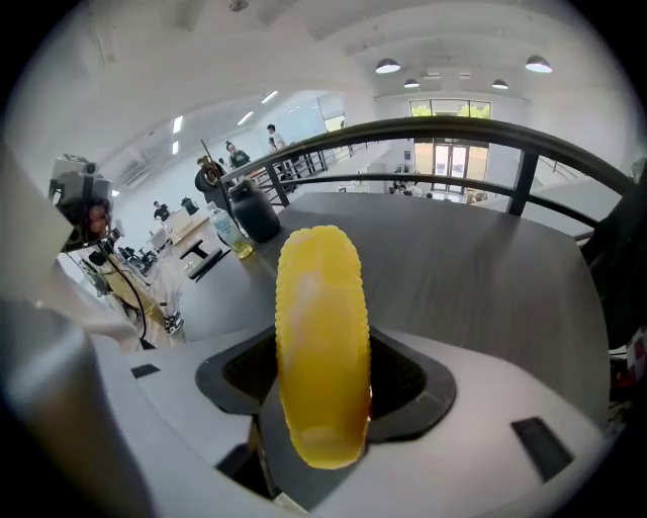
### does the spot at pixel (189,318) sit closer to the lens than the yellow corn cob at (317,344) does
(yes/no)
No.

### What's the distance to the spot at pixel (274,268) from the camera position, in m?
The depth is 0.439 meters.

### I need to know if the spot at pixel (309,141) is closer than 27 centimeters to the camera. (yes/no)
No.

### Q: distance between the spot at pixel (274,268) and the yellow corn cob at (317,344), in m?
They're about 0.397 meters apart.

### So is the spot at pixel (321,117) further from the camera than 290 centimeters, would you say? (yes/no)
Yes.

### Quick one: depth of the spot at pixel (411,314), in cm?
23.3 centimeters from the camera.

